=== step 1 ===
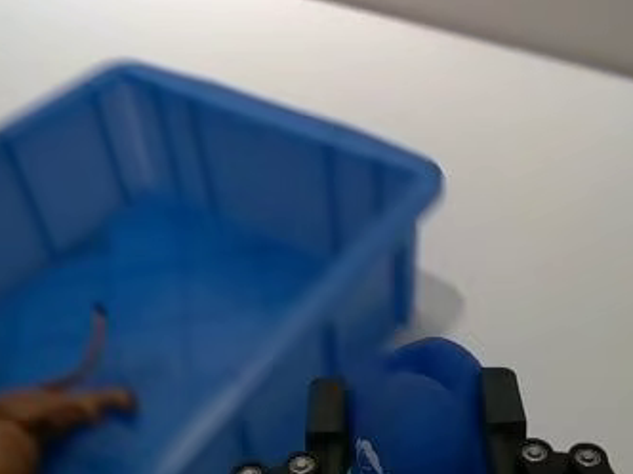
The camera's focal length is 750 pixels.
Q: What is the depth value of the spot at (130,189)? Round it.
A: ~38 cm
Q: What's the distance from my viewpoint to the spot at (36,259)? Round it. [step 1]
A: ~35 cm
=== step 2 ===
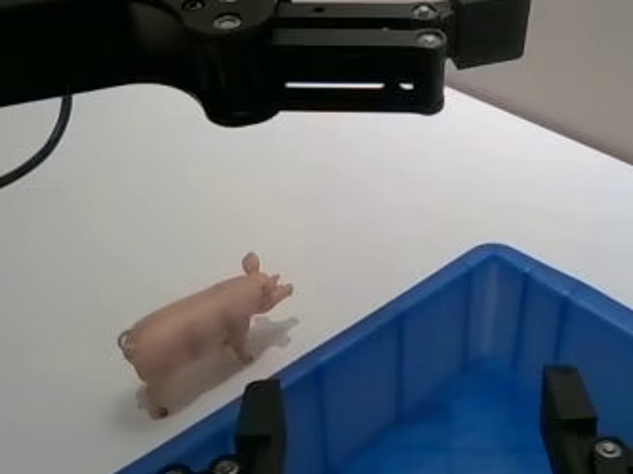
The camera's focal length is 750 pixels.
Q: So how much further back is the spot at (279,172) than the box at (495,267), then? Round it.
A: ~21 cm
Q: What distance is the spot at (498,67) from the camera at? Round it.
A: ~62 cm
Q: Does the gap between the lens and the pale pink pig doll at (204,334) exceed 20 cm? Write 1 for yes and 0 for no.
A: 1
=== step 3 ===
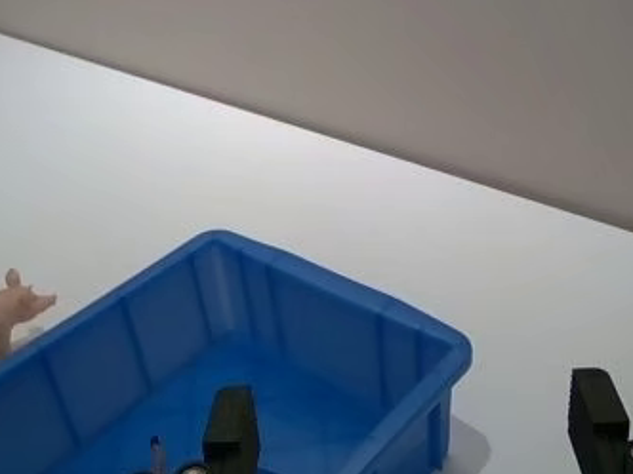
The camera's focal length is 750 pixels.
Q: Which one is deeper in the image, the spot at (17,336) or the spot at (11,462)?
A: the spot at (17,336)
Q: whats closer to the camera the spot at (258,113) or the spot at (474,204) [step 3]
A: the spot at (474,204)
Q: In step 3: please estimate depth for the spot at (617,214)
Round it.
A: ~53 cm
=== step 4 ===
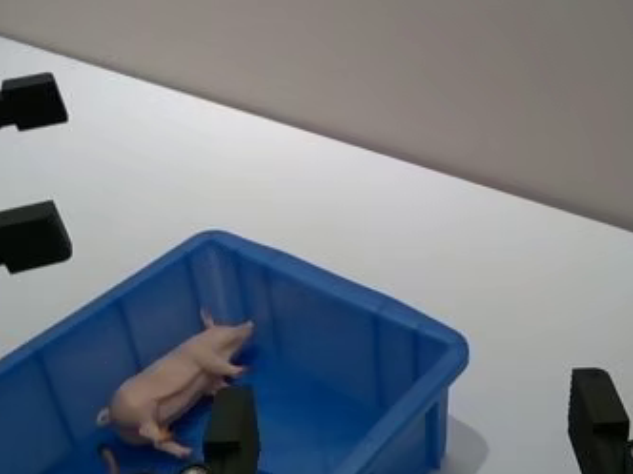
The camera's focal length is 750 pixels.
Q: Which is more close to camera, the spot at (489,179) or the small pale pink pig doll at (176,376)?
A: the small pale pink pig doll at (176,376)
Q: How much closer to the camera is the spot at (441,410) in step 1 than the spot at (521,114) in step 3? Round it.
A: 38 cm
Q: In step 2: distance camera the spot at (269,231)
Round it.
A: ~51 cm
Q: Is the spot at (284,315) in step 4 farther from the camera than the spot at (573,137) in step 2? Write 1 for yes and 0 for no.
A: 0
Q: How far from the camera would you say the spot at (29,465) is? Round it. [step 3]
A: ~38 cm
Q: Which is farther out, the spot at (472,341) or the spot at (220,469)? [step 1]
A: the spot at (472,341)
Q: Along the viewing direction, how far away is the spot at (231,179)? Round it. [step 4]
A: ~63 cm
